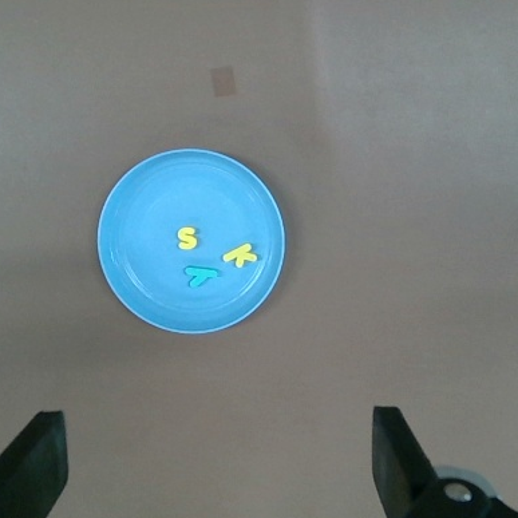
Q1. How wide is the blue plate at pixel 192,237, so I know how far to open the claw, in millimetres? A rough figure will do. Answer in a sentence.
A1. My estimate is 198 millimeters.

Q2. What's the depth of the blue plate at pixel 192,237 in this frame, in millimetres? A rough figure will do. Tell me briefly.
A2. Estimated at 562 millimeters.

